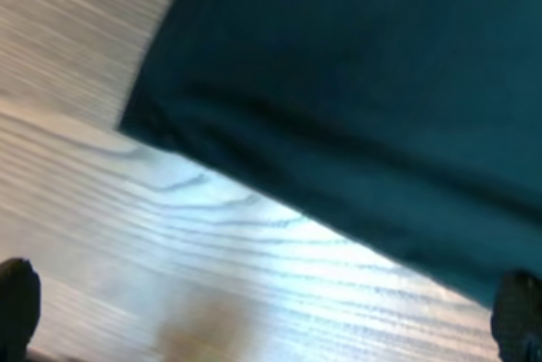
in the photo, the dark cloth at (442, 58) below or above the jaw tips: above
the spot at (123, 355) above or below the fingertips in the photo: below
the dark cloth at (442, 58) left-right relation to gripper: right
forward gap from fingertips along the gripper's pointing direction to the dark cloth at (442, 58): 14.7 centimetres
